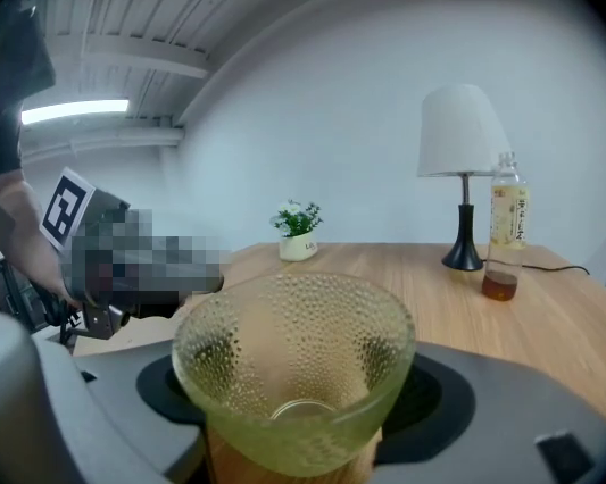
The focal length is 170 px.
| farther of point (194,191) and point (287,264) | point (194,191) |
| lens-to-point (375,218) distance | 41.6 inches |
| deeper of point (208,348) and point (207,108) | point (207,108) |
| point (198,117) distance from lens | 67.9 inches |
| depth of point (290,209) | 18.0 inches |
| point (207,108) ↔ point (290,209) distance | 86.0 inches |
